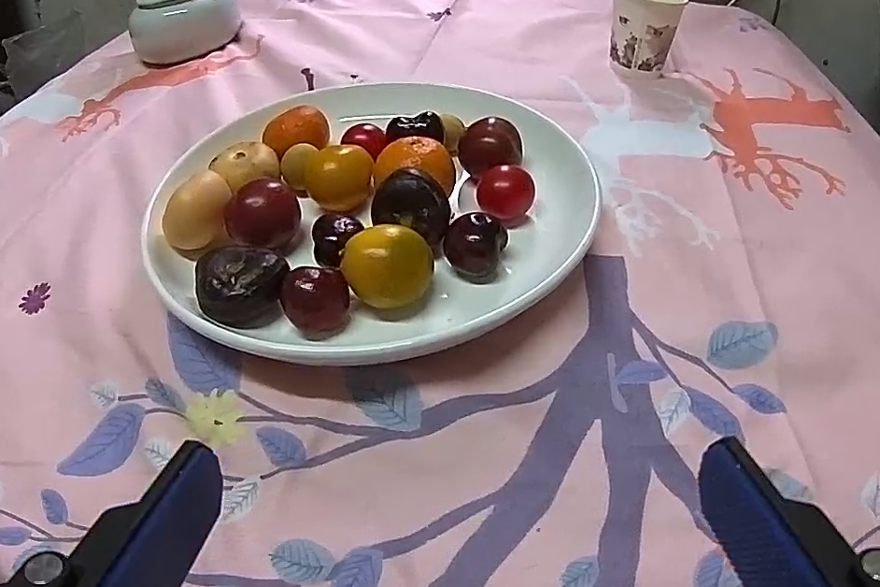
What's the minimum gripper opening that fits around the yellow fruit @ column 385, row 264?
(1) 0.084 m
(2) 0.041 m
2
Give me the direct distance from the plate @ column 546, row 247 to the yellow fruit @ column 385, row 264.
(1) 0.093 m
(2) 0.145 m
1
